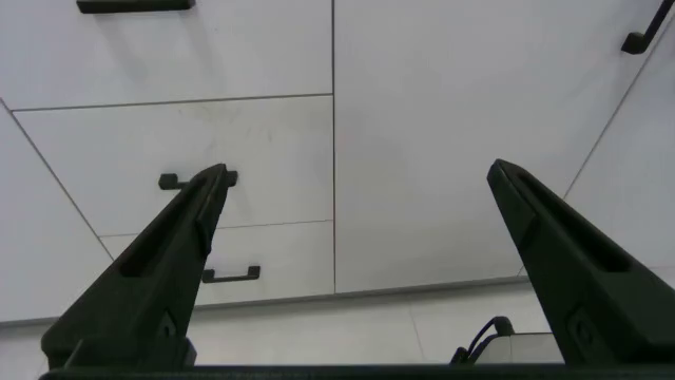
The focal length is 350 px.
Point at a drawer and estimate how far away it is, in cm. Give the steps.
Pixel: (109, 147)
Edges: (55, 174), (331, 159)
Apparent size = √((331 − 55)² + (174 − 159)²) = 276 px
Real size ≈ 36.2 cm
Depth = focal length × real size / apparent size = 350 × 36.2 / 276 = 45.9 cm
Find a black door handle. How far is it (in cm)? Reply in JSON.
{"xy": [636, 43], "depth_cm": 40.6}
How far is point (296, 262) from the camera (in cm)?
62.3
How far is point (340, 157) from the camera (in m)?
0.48
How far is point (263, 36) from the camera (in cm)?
37.1
